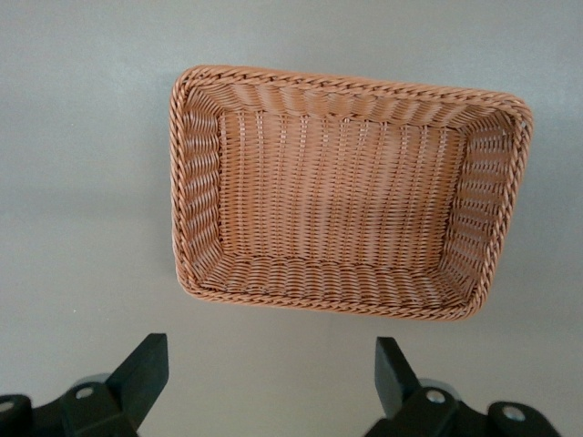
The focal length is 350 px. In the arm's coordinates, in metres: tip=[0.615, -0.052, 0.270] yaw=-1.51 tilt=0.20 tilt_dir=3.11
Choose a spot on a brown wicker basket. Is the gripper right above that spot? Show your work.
Brown wicker basket: pixel (332, 193)
Where the gripper would land: (289, 210)
Offset right in the image ≈ 0.052 m
Offset up in the image ≈ 0.021 m
Image right, in the arm's axes = (cos(yaw), sin(yaw)) = (cos(-1.51), sin(-1.51)) = (0.061, -0.998)
Image up, in the arm's axes = (-sin(yaw), cos(yaw)) = (0.998, 0.061)
Move = offset right × image right + offset up × image up = 0.052 × (0.061, -0.998) + 0.021 × (0.998, 0.061) = (0.024, -0.051) m
Target = tip + move = (0.615, -0.052) + (0.024, -0.051) = (0.639, -0.103) m
Distance to move = √(0.024² + (-0.051)²) = 0.056 m
Lined up (within 0.02 m)? 0.056 ≥ 0.02, so no
